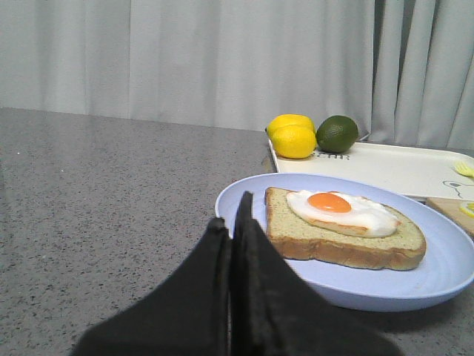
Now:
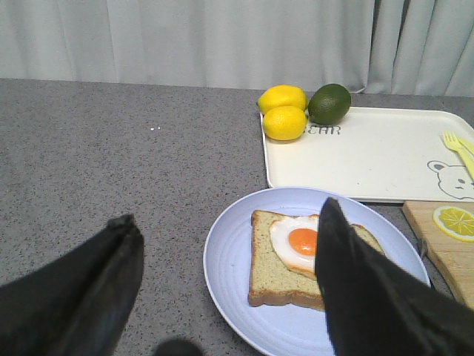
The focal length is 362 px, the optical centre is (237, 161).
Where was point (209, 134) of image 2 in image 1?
[218, 152]
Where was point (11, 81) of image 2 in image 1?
[25, 111]
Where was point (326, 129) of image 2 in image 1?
[335, 156]
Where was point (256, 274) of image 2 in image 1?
[274, 226]
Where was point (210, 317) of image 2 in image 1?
hidden
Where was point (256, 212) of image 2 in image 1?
[270, 188]
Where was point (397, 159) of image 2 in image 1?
[411, 177]
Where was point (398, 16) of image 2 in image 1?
[396, 66]
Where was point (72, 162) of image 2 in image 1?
[77, 158]
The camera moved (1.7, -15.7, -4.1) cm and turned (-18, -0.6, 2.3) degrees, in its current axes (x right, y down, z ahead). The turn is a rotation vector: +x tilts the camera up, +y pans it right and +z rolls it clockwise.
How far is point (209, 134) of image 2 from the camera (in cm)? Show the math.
In image 1: (218, 152)
Lens distortion: small
Corrected for the turn = (218, 152) rotated by (18, 0.6, -2.3) degrees = (218, 34)
Shift in y = 34 - 134 = -100 px
Pixels from centre = 34 - 161 = -127 px
Depth = (focal length · move down - pixels from centre · move ahead) / shift = (362 · (-15.7) - (-127) · (-4.1)) / (-100) = (-5683.4 - 520.7) / (-100) = -6204.1 / (-100) = 62.0 cm
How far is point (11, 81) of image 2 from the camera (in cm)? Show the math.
In image 1: (25, 111)
Lens distortion: small
Corrected for the turn = (25, 111) rotated by (18, 0.6, -2.3) degrees = (6, -4)
Shift in y = -4 - 81 = -85 px
Pixels from centre = -4 - 161 = -165 px
Depth = (focal length · move down - pixels from centre · move ahead) / shift = (362 · (-15.7) - (-165) · (-4.1)) / (-85) = (-5683.4 - 676.5) / (-85) = -6359.9 / (-85) = 74.8 cm
